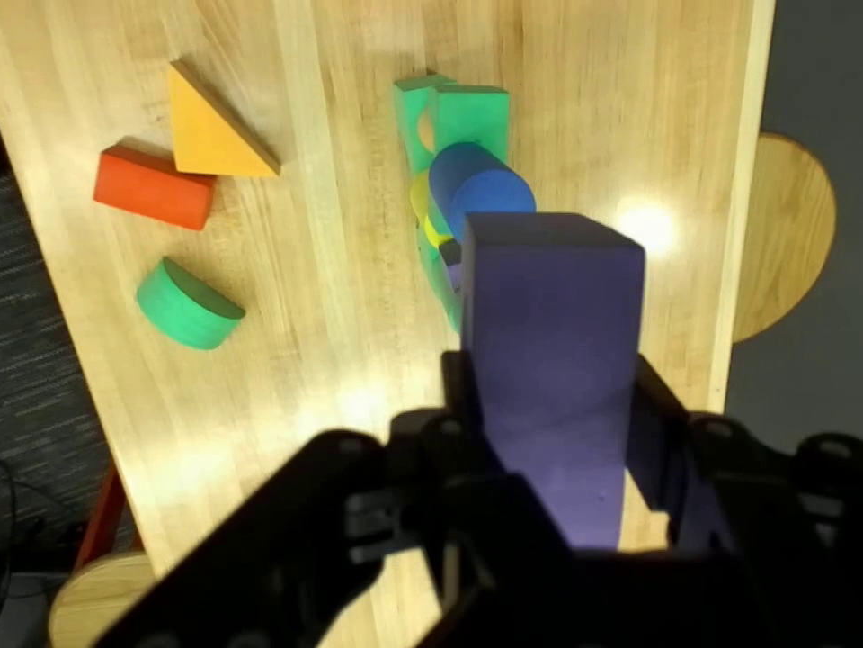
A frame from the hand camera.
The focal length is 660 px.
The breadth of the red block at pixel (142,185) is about 4 cm.
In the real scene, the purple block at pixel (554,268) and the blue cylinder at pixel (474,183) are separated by 14 cm, point to point.
